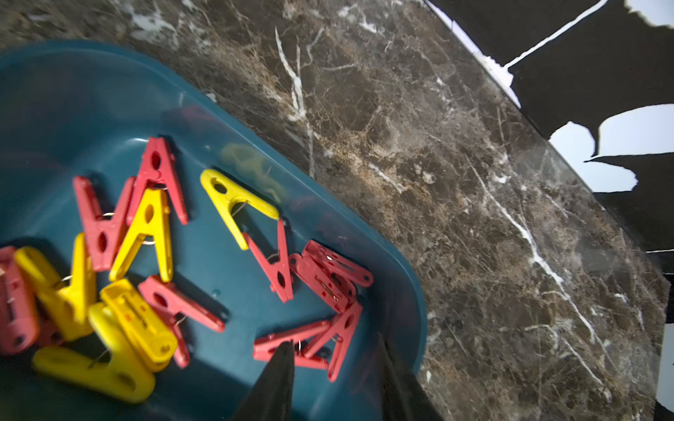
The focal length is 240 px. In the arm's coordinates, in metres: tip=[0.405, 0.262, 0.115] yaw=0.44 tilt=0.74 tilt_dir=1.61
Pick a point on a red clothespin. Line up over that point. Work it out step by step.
Red clothespin: at (344, 335)
Where the gripper would land: (294, 312)
Offset right in the picture: about 0.037 m
Offset up in the picture: about -0.016 m
Picture right, in the arm's axes = (cos(yaw), sin(yaw)) = (cos(0.44), sin(0.44)) = (0.905, 0.426)
Picture up, in the arm's axes = (-sin(yaw), cos(yaw)) = (-0.426, 0.905)
Move = offset right * picture right + offset up * picture up = 0.037 * (0.905, 0.426) + (-0.016) * (-0.426, 0.905) = (0.040, 0.001) m
Target = tip + move = (0.405, 0.262) + (0.040, 0.001) = (0.445, 0.263) m
Distance to move = sqrt(0.040^2 + 0.001^2) = 0.040 m
Lined up before moving (within 0.02 m)? 0.040 >= 0.02, so no
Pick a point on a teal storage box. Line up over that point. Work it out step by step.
Teal storage box: at (54, 109)
Where the gripper would land: (294, 312)
Offset right in the picture: about -0.134 m
Offset up in the picture: about 0.103 m
Picture right, in the arm's axes = (cos(yaw), sin(yaw)) = (cos(0.44), sin(0.44)) = (0.905, 0.426)
Picture up, in the arm's axes = (-sin(yaw), cos(yaw)) = (-0.426, 0.905)
Move = offset right * picture right + offset up * picture up = -0.134 * (0.905, 0.426) + 0.103 * (-0.426, 0.905) = (-0.165, 0.036) m
Target = tip + move = (0.405, 0.262) + (-0.165, 0.036) = (0.240, 0.298) m
Distance to move = sqrt((-0.165)^2 + 0.036^2) = 0.169 m
Lined up before moving (within 0.02 m)? 0.169 >= 0.02, so no
